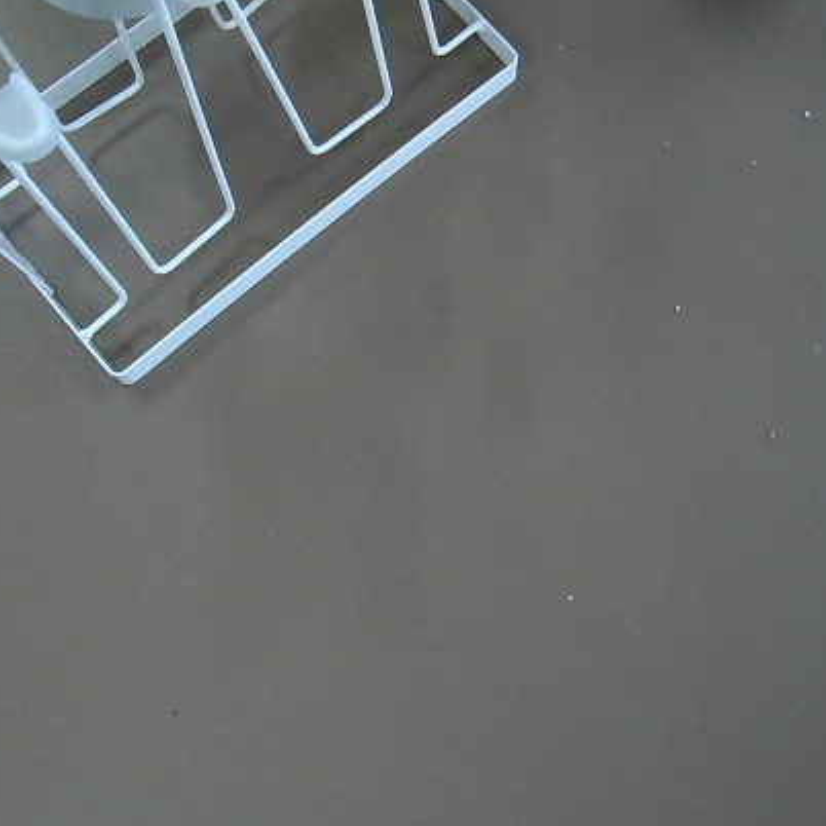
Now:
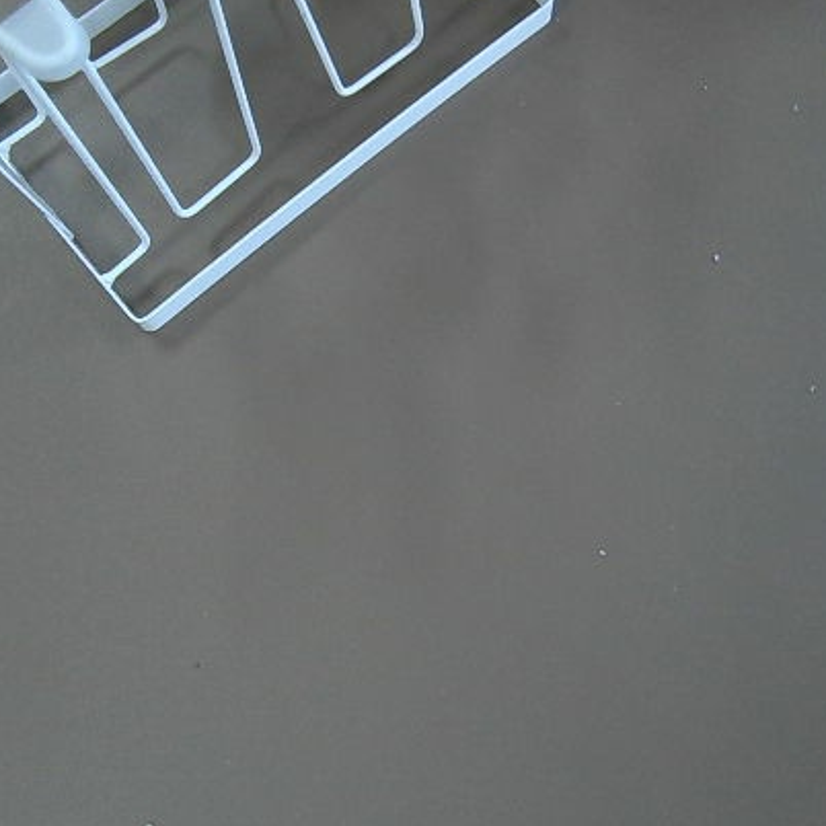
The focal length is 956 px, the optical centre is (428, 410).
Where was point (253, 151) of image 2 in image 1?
[227, 208]
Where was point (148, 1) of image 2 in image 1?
[125, 63]
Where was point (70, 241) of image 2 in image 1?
[50, 297]
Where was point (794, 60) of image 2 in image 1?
[751, 116]
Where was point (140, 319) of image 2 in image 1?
[118, 373]
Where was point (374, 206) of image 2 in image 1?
[346, 260]
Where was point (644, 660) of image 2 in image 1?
[610, 704]
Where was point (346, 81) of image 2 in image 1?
[316, 140]
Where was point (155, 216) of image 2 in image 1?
[130, 274]
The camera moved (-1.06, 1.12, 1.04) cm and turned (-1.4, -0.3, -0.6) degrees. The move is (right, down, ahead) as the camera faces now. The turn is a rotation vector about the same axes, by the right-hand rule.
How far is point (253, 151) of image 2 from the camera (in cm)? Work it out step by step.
Same point in image 1: (227, 208)
Lens distortion: small
With the camera's turn undone = (227, 208) rotated by (1.4, 0.3, 0.6) degrees = (233, 182)
Disparity in y = 182 − 151 = 31 px
Pixels from centre = 182 − 410 = -228 px
Depth = (focal length × move down − pixels from centre × move ahead) ÷ disparity = (956 × 1.12 − (-228) × 1.04) ÷ 31 = (1070.72 − (-237.12)) ÷ 31 = 1307.84 ÷ 31 = 42.2 cm
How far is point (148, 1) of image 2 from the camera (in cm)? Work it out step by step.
Same point in image 1: (125, 63)
Lens distortion: small
With the camera's turn undone = (125, 63) rotated by (1.4, 0.3, 0.6) degrees = (132, 34)
Disparity in y = 34 − 1 = 33 px
Pixels from centre = 34 − 410 = -376 px
Depth = (focal length × move down − pixels from centre × move ahead) ÷ disparity = (956 × 1.12 − (-376) × 1.04) ÷ 33 = (1070.72 − (-391.04)) ÷ 33 = 1461.76 ÷ 33 = 44.3 cm
